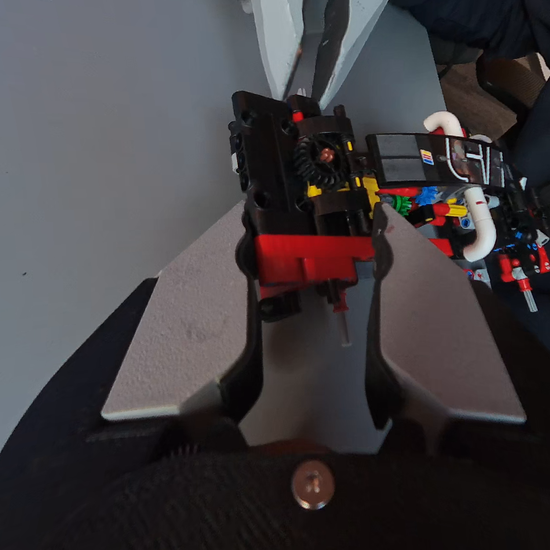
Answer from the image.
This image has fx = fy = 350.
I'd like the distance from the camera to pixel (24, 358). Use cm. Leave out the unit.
12.3
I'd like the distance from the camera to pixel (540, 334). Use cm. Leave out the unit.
24.6
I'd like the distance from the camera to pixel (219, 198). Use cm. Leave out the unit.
16.5
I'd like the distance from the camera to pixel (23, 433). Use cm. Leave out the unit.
6.8
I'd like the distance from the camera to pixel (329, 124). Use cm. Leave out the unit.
13.3
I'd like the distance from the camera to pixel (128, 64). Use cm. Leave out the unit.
16.1
